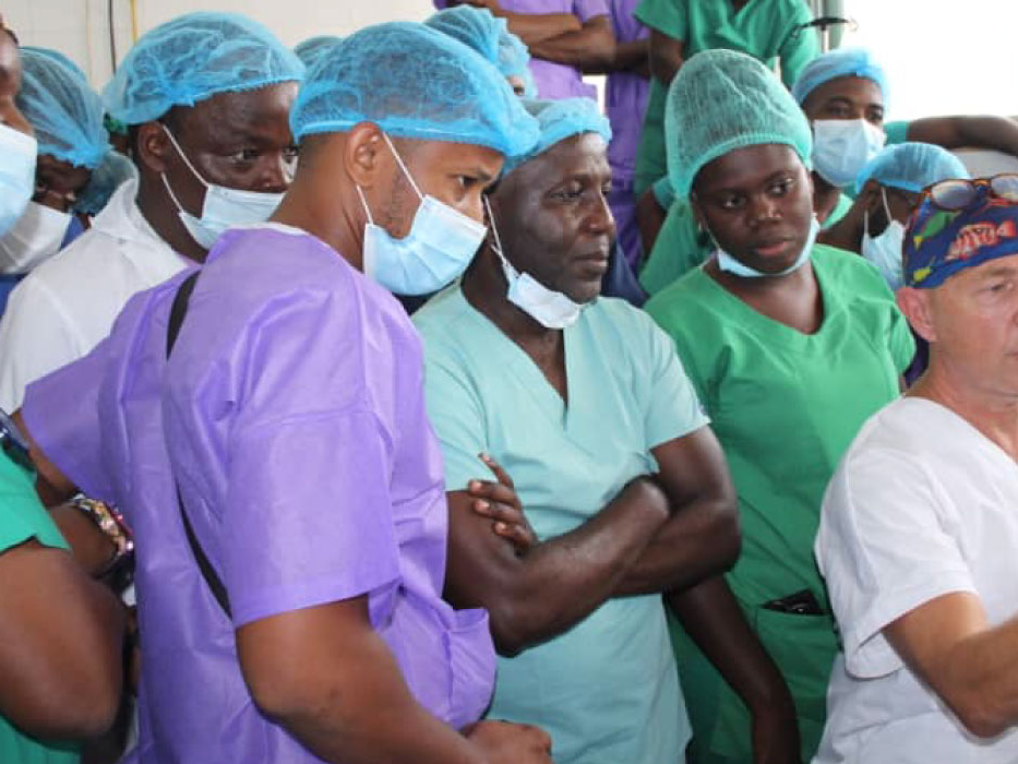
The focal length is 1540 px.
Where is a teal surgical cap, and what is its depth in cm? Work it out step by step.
Location: (411, 92)
Edge pixels: (311, 75), (535, 120)
Span in the image = √((535 − 311)² + (120 − 75)²) = 228 px
True span ≈ 23.7 cm
Depth = focal length × true span / span in the image = 1540 × 23.7 / 228 = 160.1 cm
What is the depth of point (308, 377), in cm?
133.9
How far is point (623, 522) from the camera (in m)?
1.922
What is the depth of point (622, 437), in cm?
201.9
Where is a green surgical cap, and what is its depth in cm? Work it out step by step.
Location: (728, 114)
Edge pixels: (665, 129), (792, 96)
Span in the image = √((792 − 665)² + (129 − 96)²) = 131 px
True span ≈ 20.6 cm
Depth = focal length × true span / span in the image = 1540 × 20.6 / 131 = 242.2 cm
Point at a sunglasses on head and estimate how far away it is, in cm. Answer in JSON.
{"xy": [981, 190], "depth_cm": 177.8}
